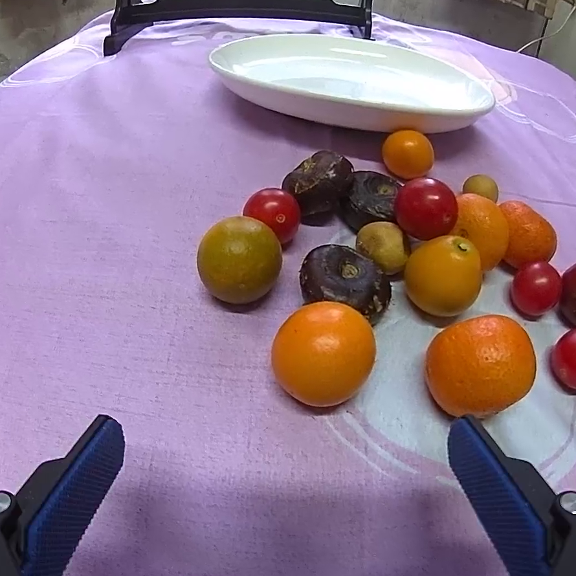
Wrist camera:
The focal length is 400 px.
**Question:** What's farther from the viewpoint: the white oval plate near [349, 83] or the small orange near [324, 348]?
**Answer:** The white oval plate, it's more distant.

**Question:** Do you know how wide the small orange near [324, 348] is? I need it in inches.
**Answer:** 1.4 in or so.

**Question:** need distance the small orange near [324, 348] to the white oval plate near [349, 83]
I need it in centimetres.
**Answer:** Around 31.8 cm, point to point.

